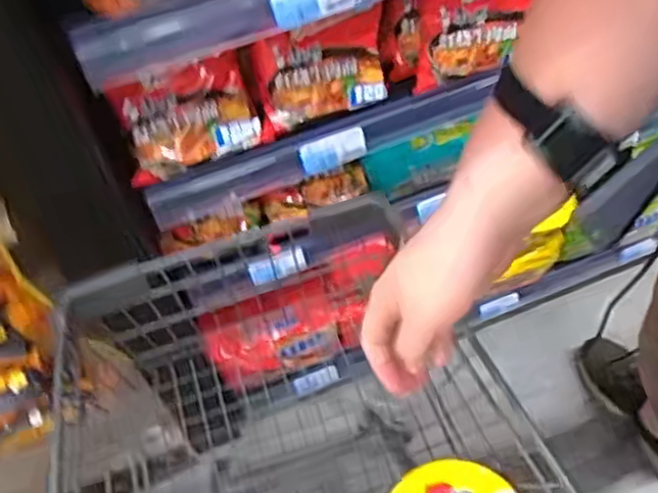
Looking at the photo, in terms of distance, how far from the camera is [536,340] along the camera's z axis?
1391mm

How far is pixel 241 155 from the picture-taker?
0.825 m

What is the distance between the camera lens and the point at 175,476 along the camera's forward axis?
1269 millimetres

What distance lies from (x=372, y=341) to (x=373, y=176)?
489mm

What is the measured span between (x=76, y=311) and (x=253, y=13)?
0.329 meters

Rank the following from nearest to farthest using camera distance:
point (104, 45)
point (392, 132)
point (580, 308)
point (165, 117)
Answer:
point (104, 45), point (165, 117), point (392, 132), point (580, 308)

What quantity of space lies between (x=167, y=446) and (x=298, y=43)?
73.1cm

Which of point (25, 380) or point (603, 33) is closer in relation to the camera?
point (603, 33)

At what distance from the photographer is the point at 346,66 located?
2.670 feet

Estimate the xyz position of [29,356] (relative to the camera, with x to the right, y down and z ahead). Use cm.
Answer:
(-25.9, 9.6, 64.1)

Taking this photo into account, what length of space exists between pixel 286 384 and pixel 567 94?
947 millimetres

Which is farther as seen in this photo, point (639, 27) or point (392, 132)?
point (392, 132)

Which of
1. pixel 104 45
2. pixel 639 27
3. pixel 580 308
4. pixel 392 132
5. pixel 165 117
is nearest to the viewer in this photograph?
pixel 639 27

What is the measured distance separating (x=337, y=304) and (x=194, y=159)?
422 mm

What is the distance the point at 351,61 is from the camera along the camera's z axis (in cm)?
81.3

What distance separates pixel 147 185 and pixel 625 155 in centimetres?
54.4

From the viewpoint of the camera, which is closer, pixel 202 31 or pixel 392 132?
pixel 202 31

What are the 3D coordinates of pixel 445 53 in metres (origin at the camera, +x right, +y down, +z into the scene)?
(0.135, -0.221, 0.824)

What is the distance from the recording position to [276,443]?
5.079ft

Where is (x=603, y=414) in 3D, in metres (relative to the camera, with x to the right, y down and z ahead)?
(0.509, 0.312, 1.294)

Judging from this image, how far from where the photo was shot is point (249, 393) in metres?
1.240

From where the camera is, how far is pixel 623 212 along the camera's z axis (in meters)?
0.415

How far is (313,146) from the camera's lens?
848 mm
